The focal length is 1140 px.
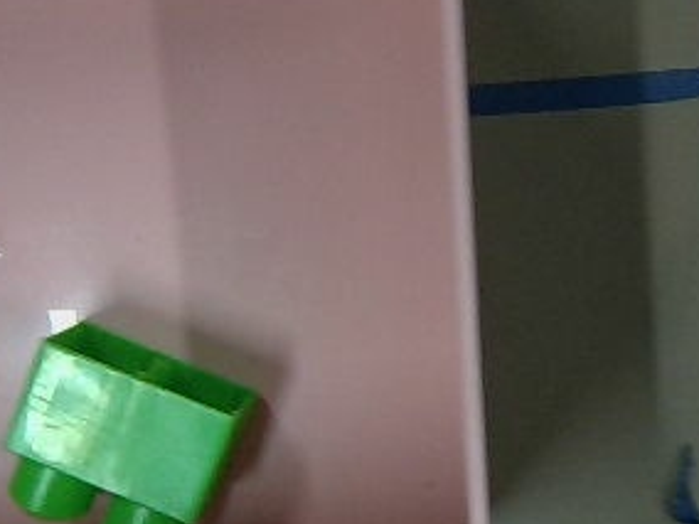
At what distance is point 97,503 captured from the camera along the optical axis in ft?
1.296

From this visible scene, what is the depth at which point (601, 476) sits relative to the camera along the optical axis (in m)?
0.372

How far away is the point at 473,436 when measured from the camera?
0.274m

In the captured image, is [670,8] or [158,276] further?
[158,276]

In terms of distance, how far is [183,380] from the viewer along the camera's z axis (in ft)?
1.230

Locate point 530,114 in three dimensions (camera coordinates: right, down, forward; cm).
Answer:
(5.8, -4.7, 36.3)

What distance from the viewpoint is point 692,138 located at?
1.170 ft

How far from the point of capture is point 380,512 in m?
0.383

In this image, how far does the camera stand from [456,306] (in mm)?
371

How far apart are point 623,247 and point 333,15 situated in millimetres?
119

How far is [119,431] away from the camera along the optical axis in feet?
1.176

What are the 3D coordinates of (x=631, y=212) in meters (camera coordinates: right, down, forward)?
(0.091, -0.016, 0.362)

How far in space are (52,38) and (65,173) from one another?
1.71 inches

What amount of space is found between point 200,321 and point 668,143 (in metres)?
0.163

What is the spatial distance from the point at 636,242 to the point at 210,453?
0.149 meters

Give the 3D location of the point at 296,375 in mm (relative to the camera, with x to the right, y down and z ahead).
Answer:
(-17, 37, 382)

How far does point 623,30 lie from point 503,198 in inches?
2.58

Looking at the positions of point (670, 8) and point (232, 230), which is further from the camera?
point (232, 230)

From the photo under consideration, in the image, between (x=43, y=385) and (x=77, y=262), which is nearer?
(x=43, y=385)

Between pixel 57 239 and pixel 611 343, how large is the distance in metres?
0.184

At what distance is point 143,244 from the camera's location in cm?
38.4
